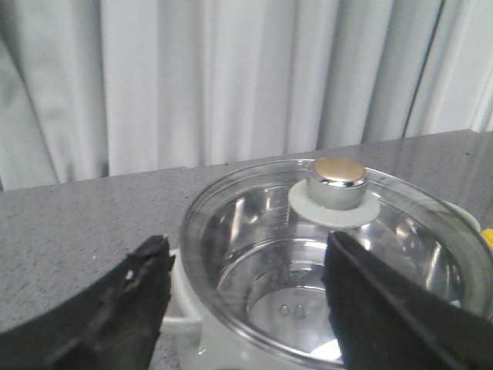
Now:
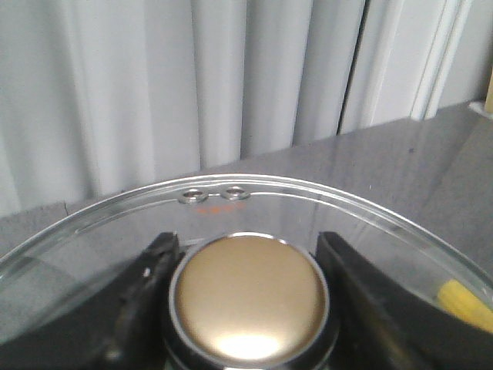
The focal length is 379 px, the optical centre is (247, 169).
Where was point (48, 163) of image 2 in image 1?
[180, 138]
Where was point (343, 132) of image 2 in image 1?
[406, 137]
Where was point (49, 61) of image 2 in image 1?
[192, 64]
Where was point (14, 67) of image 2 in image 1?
[172, 66]
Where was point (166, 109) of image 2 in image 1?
[266, 104]
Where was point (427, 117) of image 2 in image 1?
[487, 130]
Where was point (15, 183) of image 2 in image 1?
[157, 150]
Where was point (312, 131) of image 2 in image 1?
[379, 134]
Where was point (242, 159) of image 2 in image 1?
[318, 151]
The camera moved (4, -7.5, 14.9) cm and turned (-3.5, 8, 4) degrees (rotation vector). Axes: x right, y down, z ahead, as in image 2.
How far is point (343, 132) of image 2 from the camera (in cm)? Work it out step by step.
Same point in image 1: (406, 137)
Lens distortion: small
Corrected for the turn = (406, 137) rotated by (3.5, -8, -4) degrees = (345, 107)
Parallax in y = 107 - 132 = -25 px
Pixels from centre = 107 - 169 = -62 px
Depth = (focal length * move down - pixels from centre * move ahead) / parallax = (379 * (-7.5) - (-62) * 14.9) / (-25) = (-2842.5 - (-923.8)) / (-25) = -1918.7 / (-25) = 76.7 cm
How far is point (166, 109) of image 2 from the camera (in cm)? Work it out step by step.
Same point in image 1: (266, 104)
Lens distortion: small
Corrected for the turn = (266, 104) rotated by (3.5, -8, -4) degrees = (207, 80)
Parallax in x = 207 - 166 = 41 px
Pixels from centre = 207 - 247 = -40 px
Depth = (focal length * move right - pixels from centre * move ahead) / parallax = (379 * 4 - (-40) * 14.9) / 41 = (1516 - (-596)) / 41 = 2112 / 41 = 51.5 cm
